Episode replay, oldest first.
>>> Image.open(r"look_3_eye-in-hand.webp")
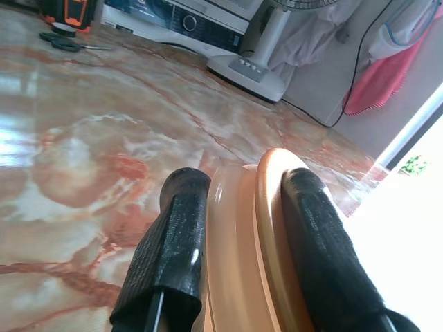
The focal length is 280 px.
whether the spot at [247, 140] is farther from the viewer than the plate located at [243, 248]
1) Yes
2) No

1

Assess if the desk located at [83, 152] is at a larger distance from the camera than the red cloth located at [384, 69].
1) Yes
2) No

2

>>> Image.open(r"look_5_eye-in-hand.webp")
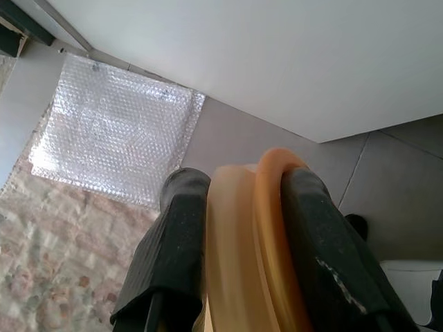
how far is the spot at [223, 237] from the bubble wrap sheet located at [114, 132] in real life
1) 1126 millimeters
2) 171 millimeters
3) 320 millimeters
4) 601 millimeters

4

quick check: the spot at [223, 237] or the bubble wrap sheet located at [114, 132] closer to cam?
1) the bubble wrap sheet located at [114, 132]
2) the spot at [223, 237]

2

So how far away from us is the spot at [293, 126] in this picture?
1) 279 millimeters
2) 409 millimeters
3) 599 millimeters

3

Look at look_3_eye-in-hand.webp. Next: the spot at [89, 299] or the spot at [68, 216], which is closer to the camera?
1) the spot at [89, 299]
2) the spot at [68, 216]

1

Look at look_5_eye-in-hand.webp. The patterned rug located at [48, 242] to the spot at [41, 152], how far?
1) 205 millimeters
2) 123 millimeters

1

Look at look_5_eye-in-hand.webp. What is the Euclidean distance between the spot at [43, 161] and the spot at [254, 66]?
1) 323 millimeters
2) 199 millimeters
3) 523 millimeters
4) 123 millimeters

3

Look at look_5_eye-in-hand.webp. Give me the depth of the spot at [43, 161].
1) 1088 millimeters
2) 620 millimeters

2

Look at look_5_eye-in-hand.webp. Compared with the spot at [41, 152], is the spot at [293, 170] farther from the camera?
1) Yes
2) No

2

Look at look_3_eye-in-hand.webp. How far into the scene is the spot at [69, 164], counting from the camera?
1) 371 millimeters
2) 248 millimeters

2

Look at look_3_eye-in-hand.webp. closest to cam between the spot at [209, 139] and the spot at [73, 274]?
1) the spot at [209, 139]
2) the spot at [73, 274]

2

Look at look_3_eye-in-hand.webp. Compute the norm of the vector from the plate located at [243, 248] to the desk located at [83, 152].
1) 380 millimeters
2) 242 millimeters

2

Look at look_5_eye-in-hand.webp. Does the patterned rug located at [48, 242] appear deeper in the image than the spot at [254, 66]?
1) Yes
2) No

1

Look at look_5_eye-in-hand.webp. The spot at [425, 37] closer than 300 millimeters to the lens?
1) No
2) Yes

2

